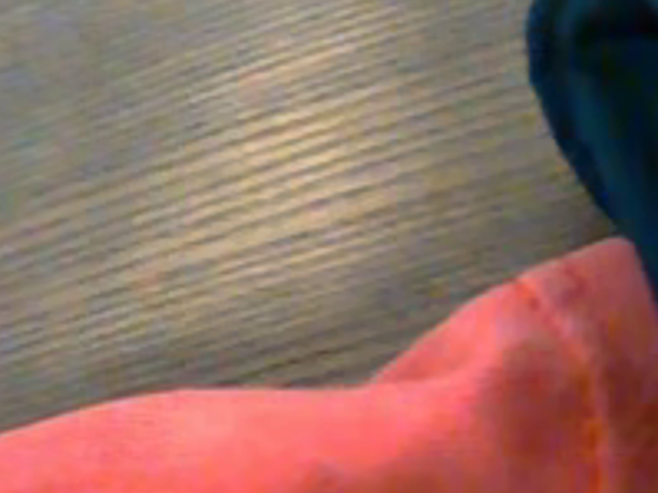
- Estimate, in the real 3D scene, the distance from pixel (x=315, y=454) to pixel (x=507, y=61).
- approx. 60 millimeters
- is pixel (x=507, y=61) closer than 300 millimeters to the camera
True or false?
- true
- Given pixel (x=315, y=454) and pixel (x=170, y=150), return the one farther from the camera.
- pixel (x=170, y=150)
- what is distance of pixel (x=209, y=256) to the camera
- approx. 143 millimeters
- Which of pixel (x=590, y=415) and pixel (x=438, y=51) is at the front, depth-wise?
- pixel (x=590, y=415)
- Looking at this photo, what's the depth of pixel (x=368, y=471)?
- approx. 117 millimeters
